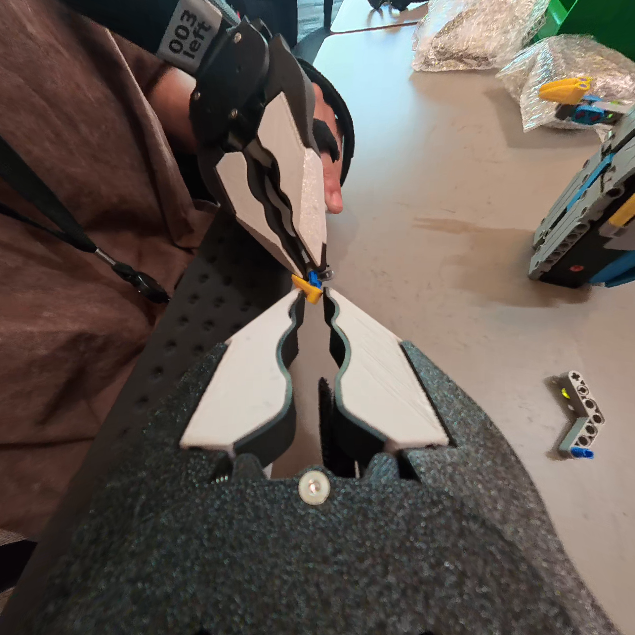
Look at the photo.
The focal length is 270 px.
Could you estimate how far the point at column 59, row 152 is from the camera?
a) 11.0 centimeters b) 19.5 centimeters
b

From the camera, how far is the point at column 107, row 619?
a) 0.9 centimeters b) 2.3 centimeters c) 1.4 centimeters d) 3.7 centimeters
d

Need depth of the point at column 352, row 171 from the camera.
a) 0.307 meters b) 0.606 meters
a

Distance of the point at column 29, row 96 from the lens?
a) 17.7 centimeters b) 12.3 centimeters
a

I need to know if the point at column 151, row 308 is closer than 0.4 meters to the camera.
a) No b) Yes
b

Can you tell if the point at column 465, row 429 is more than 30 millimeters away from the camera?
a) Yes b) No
a

